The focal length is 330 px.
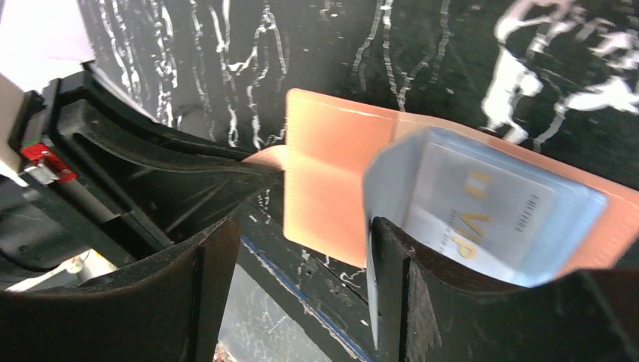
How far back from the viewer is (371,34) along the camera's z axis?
16.1 cm

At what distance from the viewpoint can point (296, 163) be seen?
0.618ft

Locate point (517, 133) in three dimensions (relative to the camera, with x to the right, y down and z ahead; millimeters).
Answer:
(81, -21, 133)

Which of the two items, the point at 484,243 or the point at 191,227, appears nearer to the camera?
the point at 484,243

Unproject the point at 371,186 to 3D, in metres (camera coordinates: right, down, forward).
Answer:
(0.022, 0.001, 0.141)

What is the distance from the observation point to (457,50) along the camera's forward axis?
13.6 centimetres

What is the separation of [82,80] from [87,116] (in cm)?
3.2

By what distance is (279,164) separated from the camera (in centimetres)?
21.2

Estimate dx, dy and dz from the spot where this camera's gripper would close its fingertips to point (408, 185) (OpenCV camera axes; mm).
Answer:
(51, -17, 13)

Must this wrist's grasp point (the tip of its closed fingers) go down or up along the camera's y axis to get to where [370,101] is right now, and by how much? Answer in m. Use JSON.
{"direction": "up", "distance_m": 0.063}

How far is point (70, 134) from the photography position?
13.0cm

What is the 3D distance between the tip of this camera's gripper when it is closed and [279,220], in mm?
154

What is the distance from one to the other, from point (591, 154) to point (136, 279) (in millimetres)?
152

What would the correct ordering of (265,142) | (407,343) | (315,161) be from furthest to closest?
(265,142) → (315,161) → (407,343)

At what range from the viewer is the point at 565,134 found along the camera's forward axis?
0.121 m

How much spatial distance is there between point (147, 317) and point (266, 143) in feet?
0.674

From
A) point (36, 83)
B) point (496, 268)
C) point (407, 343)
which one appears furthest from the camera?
point (36, 83)

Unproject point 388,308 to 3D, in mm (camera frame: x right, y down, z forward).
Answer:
(24, 43, 112)

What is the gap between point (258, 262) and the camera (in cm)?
37.1

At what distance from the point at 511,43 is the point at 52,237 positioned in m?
0.217

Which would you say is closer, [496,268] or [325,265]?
[496,268]

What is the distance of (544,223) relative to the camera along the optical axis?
0.431 ft

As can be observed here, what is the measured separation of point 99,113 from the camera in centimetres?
14.8

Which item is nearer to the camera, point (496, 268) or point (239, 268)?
point (496, 268)

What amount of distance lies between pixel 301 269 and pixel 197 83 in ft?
0.660

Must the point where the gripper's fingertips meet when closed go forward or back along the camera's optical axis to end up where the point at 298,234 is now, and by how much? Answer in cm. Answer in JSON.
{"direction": "forward", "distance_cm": 6.4}

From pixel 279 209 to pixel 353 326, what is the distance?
0.399 ft
